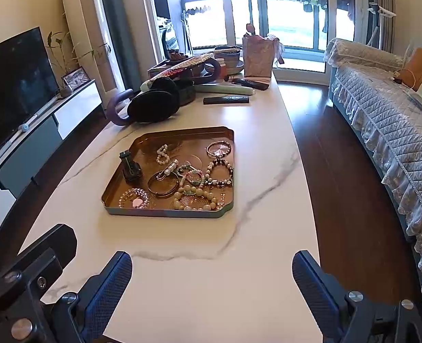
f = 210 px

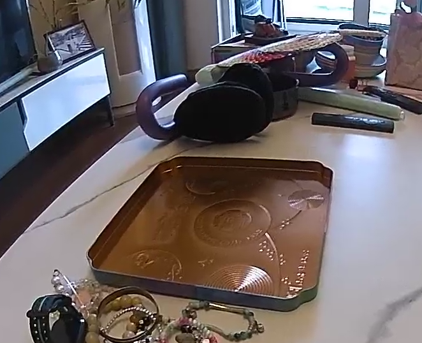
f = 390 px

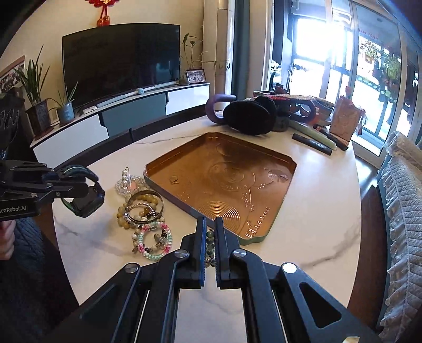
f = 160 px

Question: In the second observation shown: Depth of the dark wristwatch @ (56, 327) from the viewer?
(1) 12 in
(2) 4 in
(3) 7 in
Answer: 1

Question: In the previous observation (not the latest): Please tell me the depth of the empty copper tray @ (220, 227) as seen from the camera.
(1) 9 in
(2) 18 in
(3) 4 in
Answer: 2

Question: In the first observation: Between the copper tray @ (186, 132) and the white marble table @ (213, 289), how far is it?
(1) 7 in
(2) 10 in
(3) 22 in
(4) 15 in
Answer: 4

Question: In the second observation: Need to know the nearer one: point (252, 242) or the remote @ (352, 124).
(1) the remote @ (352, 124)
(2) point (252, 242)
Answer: 2

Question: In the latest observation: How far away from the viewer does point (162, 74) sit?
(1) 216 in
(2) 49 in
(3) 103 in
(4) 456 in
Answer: 2

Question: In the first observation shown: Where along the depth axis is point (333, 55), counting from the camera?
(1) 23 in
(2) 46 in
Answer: 2

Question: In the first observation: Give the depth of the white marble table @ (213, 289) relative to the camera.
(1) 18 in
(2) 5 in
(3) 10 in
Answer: 3

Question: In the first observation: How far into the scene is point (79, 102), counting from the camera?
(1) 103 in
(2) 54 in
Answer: 2

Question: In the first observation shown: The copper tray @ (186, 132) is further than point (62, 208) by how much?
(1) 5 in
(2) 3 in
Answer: 1

